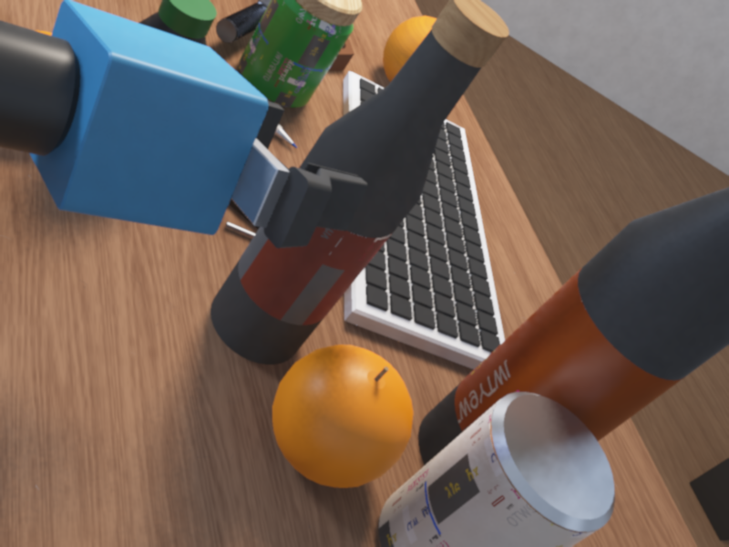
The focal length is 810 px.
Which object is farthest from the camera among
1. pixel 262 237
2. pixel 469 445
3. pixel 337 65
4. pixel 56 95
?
pixel 337 65

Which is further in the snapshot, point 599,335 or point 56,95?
point 599,335

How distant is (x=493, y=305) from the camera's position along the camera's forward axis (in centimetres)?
60.9

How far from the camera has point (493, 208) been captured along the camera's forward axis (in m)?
0.745

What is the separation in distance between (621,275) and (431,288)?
0.696 feet

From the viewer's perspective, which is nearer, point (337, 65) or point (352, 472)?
point (352, 472)

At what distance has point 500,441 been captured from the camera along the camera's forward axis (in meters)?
0.370

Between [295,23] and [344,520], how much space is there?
0.368 metres

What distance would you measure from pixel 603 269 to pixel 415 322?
0.175 m

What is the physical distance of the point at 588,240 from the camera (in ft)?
8.307

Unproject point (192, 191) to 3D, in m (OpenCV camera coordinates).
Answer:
(-0.063, -0.030, 0.297)

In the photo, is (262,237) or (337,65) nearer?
(262,237)

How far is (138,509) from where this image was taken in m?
0.376

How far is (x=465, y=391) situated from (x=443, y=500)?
0.303 feet

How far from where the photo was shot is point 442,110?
0.373m

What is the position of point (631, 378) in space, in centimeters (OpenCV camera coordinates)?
(13.2, 5.2, 39.9)

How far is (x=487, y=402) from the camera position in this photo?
451mm

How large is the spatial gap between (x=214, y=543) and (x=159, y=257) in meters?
0.179

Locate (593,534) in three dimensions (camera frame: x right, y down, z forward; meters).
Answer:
(0.150, 0.171, 0.529)

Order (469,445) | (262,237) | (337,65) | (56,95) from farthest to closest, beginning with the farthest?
(337,65), (262,237), (469,445), (56,95)

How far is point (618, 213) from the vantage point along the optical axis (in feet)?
9.143

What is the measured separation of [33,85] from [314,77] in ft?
1.324

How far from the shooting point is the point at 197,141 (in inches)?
11.31
